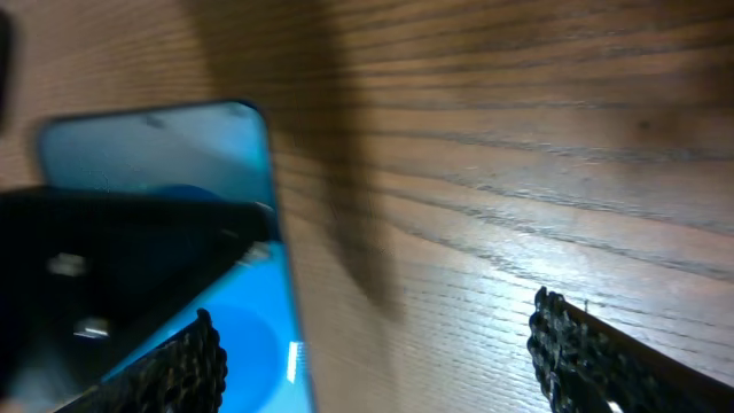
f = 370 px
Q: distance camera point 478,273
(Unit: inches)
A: Looking through the camera, point 478,273 is about 6 in away.
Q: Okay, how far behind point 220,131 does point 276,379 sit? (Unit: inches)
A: Compared with point 220,131, point 276,379 is farther from the lens by 1 in.
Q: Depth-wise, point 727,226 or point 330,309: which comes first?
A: Out of point 727,226 and point 330,309, closest to the camera is point 727,226.
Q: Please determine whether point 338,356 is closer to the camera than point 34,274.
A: no
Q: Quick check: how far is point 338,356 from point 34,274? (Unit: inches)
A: The estimated distance from point 34,274 to point 338,356 is 7 in.
